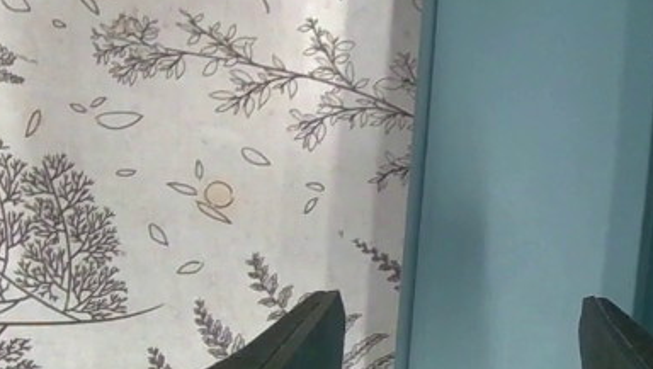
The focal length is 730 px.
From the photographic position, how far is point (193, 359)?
21.1 cm

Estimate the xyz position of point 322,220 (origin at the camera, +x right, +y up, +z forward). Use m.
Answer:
(0.000, -0.010, 0.208)

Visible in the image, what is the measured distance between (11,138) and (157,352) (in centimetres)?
6.7

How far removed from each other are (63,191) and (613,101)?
0.154 metres

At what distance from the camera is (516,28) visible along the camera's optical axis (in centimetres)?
20.4

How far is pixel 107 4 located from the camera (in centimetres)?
20.6

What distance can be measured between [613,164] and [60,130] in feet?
0.500

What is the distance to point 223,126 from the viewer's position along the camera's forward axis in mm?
207

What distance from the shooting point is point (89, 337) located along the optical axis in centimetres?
21.1

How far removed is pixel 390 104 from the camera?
0.206 metres

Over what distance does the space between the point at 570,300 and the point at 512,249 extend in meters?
0.024

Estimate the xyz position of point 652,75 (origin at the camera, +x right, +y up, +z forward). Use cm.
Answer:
(9.6, 3.3, 20.5)

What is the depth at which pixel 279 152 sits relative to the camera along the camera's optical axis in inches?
8.17

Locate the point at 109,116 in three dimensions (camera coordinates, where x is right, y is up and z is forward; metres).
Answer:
(-0.055, 0.018, 0.208)

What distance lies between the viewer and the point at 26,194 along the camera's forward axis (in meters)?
0.209

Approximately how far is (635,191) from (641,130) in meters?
0.018

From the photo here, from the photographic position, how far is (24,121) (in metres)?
0.208

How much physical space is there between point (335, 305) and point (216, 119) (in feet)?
0.274
